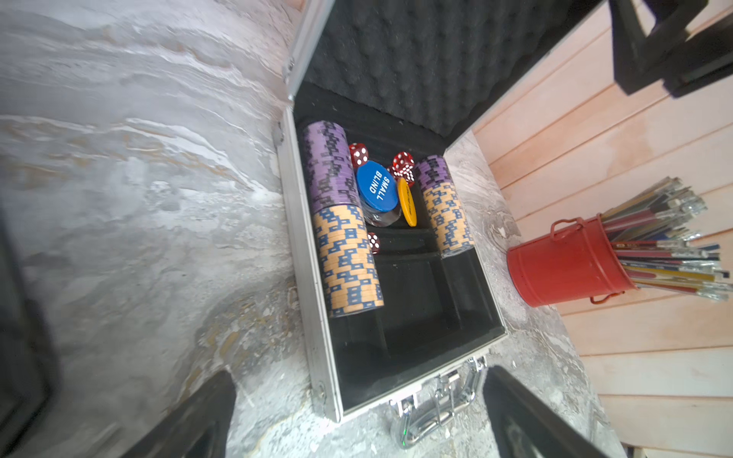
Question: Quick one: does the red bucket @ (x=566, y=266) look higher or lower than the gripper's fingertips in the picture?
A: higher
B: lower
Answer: A

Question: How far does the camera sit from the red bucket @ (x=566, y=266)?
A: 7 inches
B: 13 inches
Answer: B

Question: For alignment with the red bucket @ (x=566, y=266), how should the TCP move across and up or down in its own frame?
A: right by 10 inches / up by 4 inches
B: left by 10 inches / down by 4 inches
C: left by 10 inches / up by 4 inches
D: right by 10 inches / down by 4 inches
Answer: D

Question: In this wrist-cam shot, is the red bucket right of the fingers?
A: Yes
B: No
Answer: A

